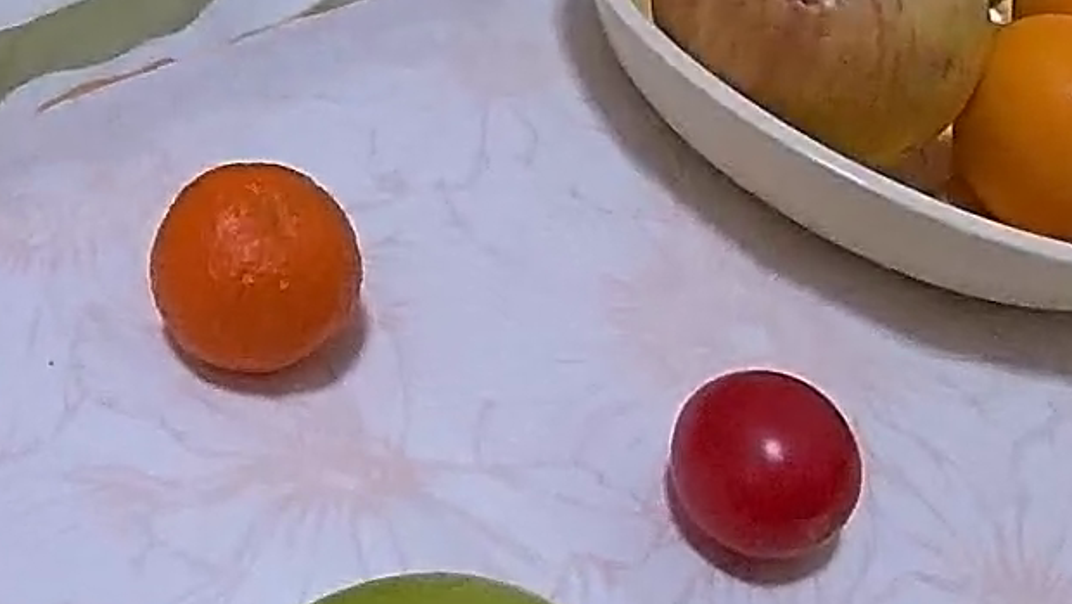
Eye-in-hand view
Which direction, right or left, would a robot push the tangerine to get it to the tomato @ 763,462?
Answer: Right
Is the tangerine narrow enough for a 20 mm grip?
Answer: No
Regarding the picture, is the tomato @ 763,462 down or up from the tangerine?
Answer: Down
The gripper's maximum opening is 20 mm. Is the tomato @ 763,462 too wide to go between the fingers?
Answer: Yes
